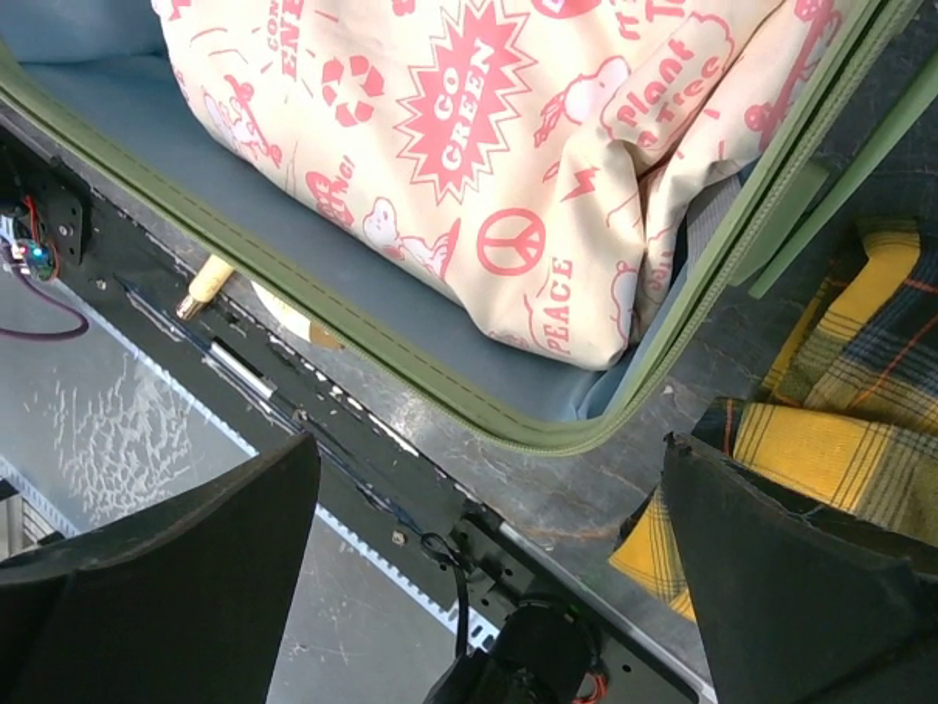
Q1. Which side of the image is free of the luggage seen at 101,92, right or left?
A1. Right

Q2. Does the right half of the photo contain less or more of the luggage seen at 101,92 than the left half?
A2. Less

Q3. With col = int(2 * x / width), which index would the yellow plaid cloth seen at 870,414 get, column 0 or column 1?
A3. Column 1

Q4. To push the yellow plaid cloth seen at 870,414 off the farther of the photo's left and right edges, which side of it do I poke, right or left?
A4. Right

